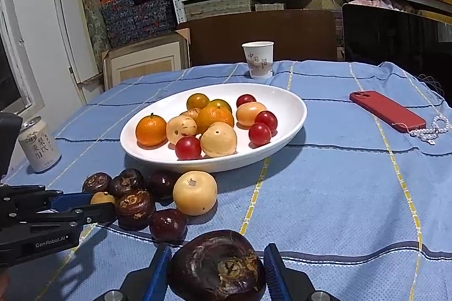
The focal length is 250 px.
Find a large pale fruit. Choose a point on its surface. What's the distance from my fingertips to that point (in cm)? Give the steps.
Where the fingertips would meet: at (220, 255), depth ≈ 12.9 cm
Large pale fruit: at (195, 193), depth ≈ 21.9 cm
Ahead = object depth - fingertip depth = 21.9 - 12.9 = 9.0 cm
Right of the fingertips ≈ -2.1 cm
Down from the fingertips ≈ -3.1 cm
Straight-line distance = √(ahead² + right² + down²) = √(9.0² + (-2.1)² + (-3.1)²) = 9.7 cm
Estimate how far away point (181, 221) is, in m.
0.211
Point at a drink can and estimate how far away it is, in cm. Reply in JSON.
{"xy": [40, 145], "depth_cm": 35.1}
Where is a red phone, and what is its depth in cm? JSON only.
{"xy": [386, 111], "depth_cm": 32.9}
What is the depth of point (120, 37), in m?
1.446
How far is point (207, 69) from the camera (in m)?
0.666
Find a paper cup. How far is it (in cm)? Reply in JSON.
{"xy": [259, 60], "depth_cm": 50.5}
